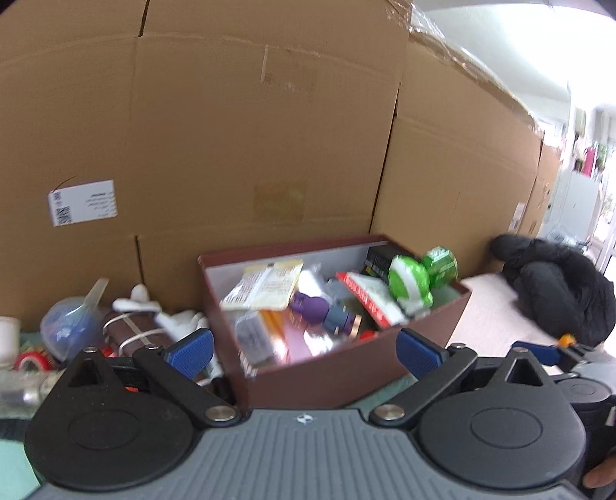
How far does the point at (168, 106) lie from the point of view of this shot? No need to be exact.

Approximately 0.23 m

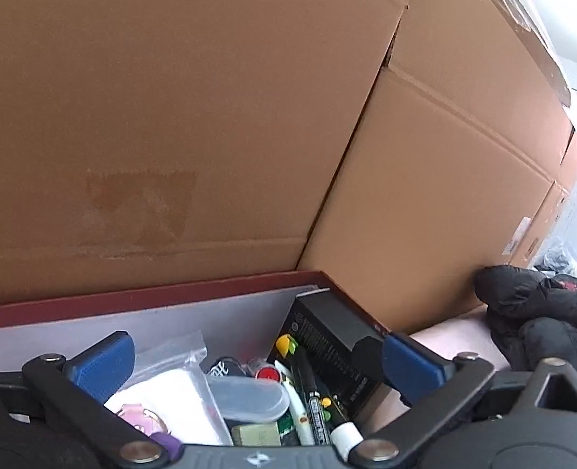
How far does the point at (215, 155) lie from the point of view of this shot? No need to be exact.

Approximately 0.24 m

